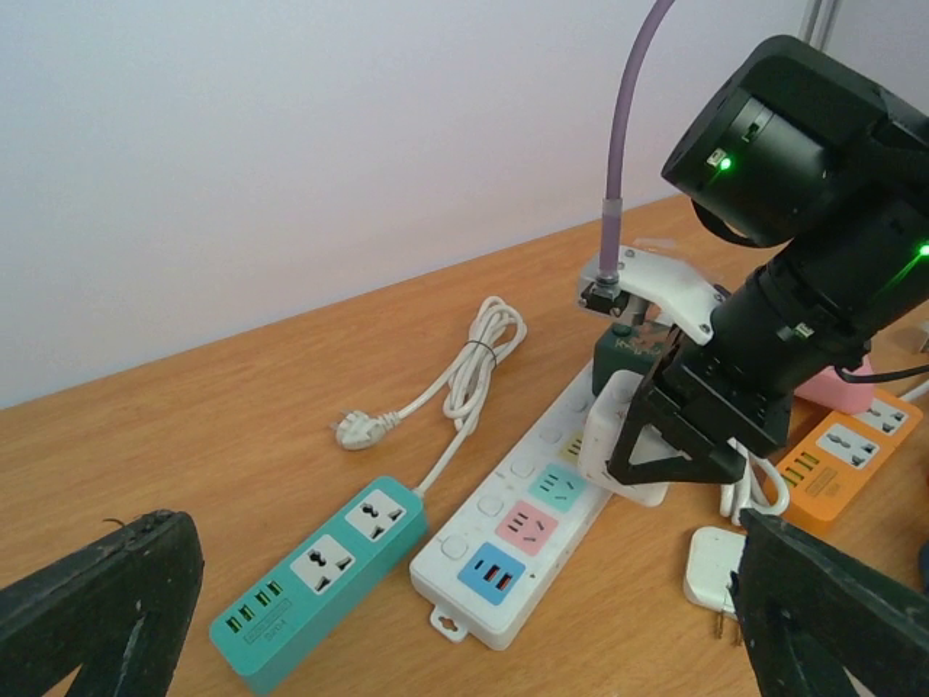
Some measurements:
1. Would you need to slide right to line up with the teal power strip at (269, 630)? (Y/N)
N
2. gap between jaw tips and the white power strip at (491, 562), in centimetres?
30.4 centimeters
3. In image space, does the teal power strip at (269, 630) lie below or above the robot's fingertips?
Below
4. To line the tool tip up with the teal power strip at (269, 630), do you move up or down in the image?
Down
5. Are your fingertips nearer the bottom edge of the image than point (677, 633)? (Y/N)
N
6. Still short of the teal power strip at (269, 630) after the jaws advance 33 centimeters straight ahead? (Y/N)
N
